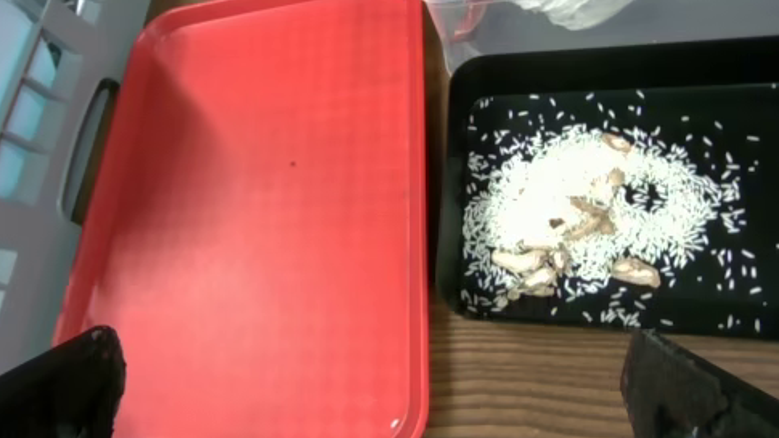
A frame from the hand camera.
how far left or right do the fingers have to go to be in line with the black tray at x=704, y=81
Answer: right by 0.227 m
How far across, left or right, is the red tray at x=251, y=273 from the jaws?
Answer: left by 0.094 m
